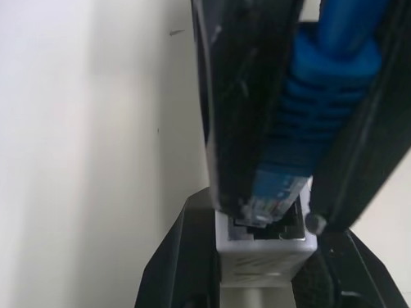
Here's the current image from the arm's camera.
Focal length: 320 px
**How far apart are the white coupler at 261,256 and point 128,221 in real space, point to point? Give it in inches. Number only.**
2.2

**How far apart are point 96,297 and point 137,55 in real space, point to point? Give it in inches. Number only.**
3.8

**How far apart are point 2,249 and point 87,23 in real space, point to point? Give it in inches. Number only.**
3.9

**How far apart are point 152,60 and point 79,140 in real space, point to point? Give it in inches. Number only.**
1.8

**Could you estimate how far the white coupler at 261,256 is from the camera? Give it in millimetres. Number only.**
66

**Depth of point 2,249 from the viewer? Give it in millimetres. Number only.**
104

